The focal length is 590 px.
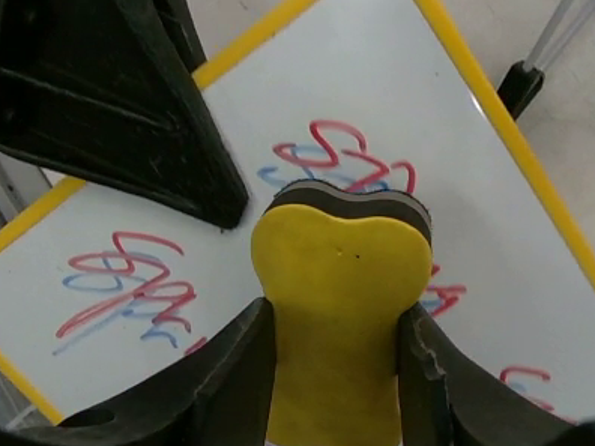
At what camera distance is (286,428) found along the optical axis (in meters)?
0.152

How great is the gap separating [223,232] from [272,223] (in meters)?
0.069

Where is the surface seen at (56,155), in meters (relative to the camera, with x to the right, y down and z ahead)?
(-0.072, -0.020, 0.187)

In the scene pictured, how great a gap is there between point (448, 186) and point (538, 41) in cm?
20.1

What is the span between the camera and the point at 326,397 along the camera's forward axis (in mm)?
145

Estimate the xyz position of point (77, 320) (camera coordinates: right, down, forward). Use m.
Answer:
(-0.080, 0.036, 0.223)

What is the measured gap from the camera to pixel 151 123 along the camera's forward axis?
182mm

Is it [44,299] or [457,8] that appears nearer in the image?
[44,299]

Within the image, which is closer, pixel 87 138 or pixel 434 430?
pixel 434 430

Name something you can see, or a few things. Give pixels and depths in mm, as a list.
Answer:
- yellow eraser (334, 316): 135 mm

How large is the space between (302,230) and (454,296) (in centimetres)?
7.8

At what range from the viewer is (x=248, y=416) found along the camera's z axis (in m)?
0.111

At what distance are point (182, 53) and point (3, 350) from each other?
134 millimetres

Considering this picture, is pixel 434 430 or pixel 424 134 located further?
pixel 424 134

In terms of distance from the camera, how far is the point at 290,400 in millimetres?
147

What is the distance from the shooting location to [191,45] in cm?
19.2

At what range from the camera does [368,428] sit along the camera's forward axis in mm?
146

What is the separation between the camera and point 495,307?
182 millimetres
